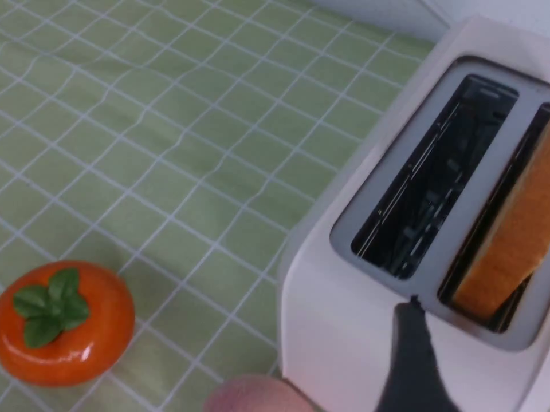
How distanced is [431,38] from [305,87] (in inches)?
6.58

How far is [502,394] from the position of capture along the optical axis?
0.200 m

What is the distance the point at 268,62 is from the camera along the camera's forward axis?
56.2 centimetres

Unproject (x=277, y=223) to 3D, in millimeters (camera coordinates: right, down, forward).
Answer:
(2, 15, 442)

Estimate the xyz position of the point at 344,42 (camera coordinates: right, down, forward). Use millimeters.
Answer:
(76, -180, 571)

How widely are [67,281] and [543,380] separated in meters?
0.289

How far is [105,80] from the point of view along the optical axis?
1.825ft

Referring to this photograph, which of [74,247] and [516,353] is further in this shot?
[74,247]

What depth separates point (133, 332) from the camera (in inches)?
15.60

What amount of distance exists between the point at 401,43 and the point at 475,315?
1.369 ft

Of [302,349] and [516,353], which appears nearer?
[516,353]

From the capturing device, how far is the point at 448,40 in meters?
0.318

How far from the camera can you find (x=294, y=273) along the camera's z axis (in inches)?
9.38

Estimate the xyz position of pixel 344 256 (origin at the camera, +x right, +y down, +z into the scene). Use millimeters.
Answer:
(32, 23, 235)

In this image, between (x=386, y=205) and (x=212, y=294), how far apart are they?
0.639 ft

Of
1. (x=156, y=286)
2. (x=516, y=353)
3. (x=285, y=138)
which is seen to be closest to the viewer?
(x=516, y=353)

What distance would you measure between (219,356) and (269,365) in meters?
0.037

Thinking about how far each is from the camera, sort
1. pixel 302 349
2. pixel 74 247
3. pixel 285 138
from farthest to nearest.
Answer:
pixel 285 138
pixel 74 247
pixel 302 349

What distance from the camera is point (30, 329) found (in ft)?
1.113

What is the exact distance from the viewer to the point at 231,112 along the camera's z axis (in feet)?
1.712

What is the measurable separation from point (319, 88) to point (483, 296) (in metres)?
0.367

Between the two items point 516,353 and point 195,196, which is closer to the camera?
point 516,353

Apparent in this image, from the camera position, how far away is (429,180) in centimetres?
28.7
